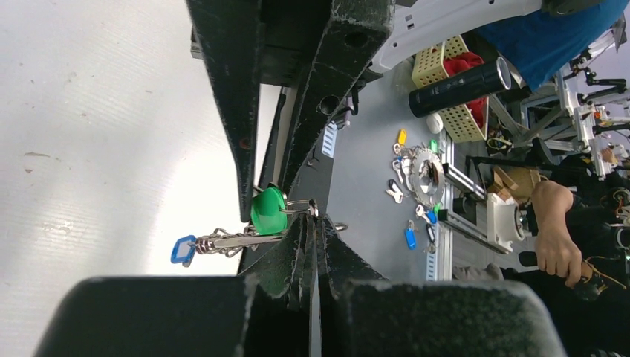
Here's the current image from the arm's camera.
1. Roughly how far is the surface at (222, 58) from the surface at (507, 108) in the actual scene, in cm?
295.2 cm.
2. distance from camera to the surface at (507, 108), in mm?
2566 mm.
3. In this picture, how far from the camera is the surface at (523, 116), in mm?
2534 mm.
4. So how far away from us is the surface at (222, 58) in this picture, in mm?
110 mm.
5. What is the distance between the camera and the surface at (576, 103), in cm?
207.4 cm.
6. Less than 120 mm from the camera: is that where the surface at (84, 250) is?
No.
